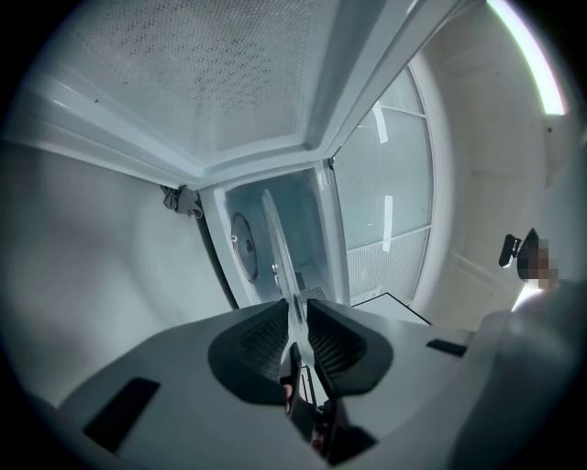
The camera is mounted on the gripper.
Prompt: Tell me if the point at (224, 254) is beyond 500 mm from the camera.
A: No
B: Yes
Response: A

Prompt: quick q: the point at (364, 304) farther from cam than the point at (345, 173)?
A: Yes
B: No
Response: A

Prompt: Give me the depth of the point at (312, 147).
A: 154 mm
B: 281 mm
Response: A

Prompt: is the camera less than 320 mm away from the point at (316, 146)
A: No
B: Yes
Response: B

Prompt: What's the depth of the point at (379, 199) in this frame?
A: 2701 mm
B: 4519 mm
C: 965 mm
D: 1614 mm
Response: C

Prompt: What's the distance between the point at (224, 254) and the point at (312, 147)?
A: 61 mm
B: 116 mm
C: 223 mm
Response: C

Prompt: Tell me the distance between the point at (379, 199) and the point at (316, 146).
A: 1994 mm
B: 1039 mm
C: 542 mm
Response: B

